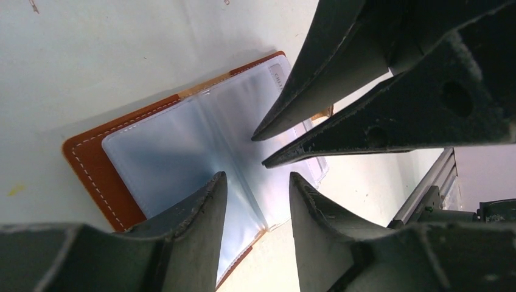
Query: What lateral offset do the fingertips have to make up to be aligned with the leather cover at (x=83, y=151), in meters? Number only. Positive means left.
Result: 0.072
